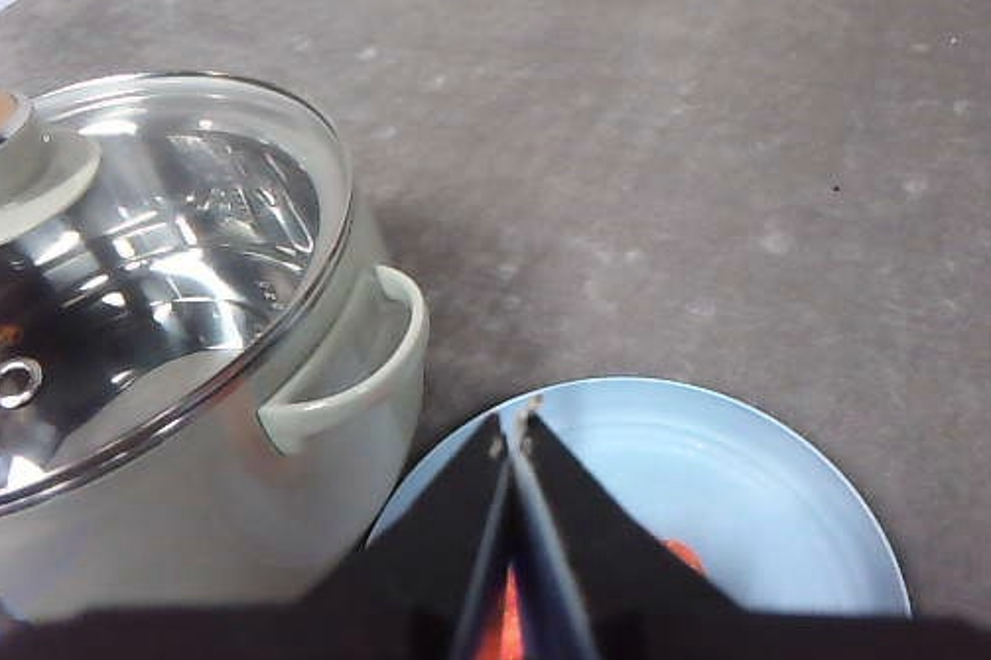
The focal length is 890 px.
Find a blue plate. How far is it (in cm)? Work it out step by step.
Position in the image: (696, 463)
Edges: (679, 538), (772, 419)
Apparent size = sqrt((772 - 679)**2 + (538 - 419)**2) = 151 px
Actual size ~ 6.2 cm
Depth = focal length * actual size / apparent size = 890 * 6.2 / 151 = 36.5 cm
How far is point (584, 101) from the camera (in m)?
0.603
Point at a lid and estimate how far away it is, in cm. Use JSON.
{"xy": [170, 233], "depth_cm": 43.3}
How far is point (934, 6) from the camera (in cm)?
61.8
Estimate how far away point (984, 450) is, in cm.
36.7
